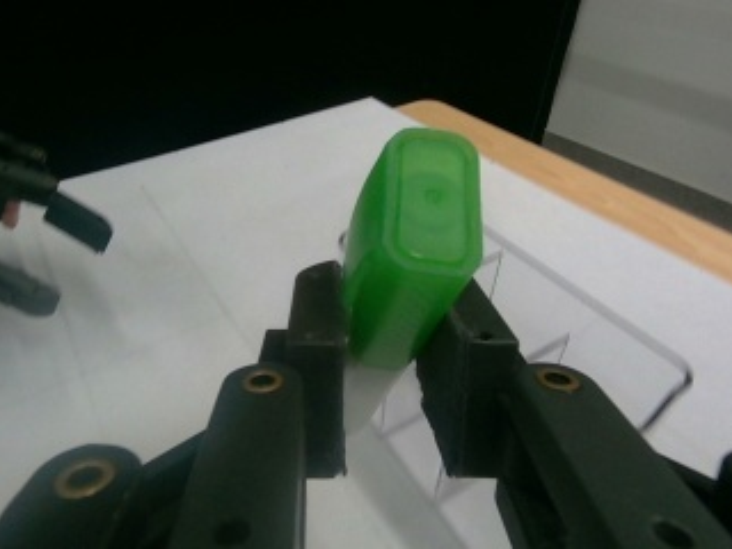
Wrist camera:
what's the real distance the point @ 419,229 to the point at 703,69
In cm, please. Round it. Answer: 183 cm
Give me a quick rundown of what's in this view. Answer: A dark two-finger gripper is holding a green, rounded-rectangular object with a white lower part over a white-covered surface. Behind it is a clear divided tray or organizer, with a light wooden edge further back. Part of another dark gripper is visible at the left.
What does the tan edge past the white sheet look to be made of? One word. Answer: Wood
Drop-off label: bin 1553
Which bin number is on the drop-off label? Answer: The drop-off label says bin 1553.
